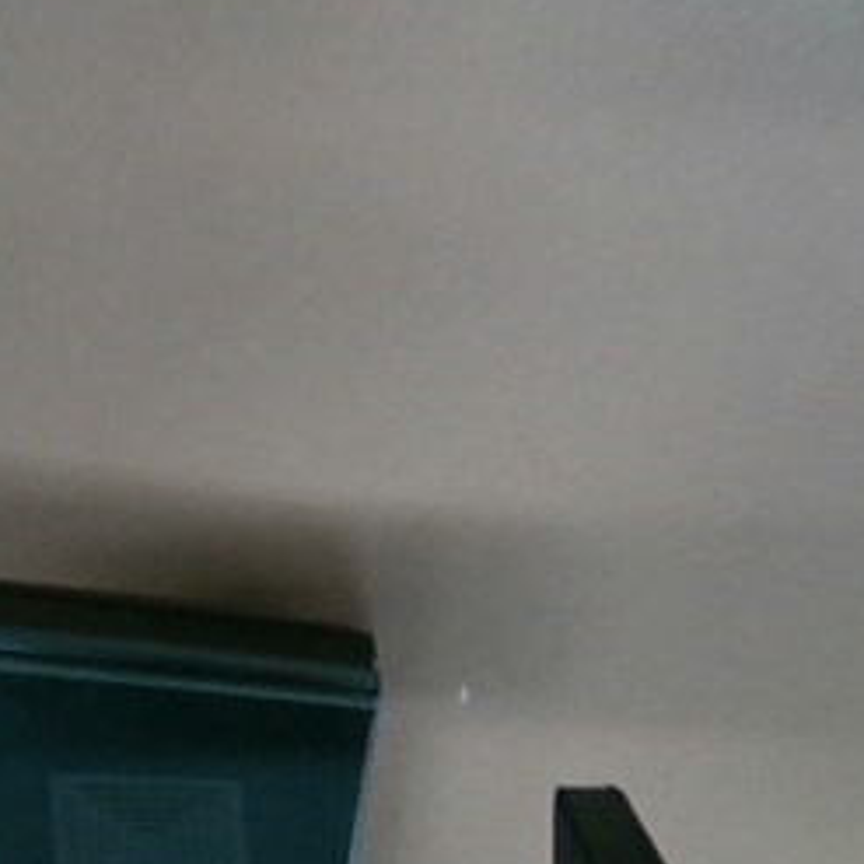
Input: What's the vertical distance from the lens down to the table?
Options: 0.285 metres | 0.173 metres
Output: 0.173 metres
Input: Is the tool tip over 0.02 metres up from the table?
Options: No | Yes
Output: Yes
